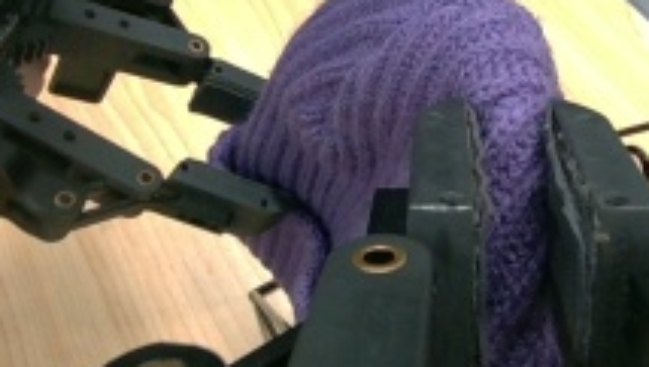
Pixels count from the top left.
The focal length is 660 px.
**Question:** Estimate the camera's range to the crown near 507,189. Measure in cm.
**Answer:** 9.3 cm

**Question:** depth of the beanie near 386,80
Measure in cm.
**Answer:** 13.8 cm

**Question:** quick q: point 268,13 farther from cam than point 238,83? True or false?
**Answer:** True

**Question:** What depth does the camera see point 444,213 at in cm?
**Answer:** 7.6 cm

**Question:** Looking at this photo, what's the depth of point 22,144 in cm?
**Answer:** 19.6 cm

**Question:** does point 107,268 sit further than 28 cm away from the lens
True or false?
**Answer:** True

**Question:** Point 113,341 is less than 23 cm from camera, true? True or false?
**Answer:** False

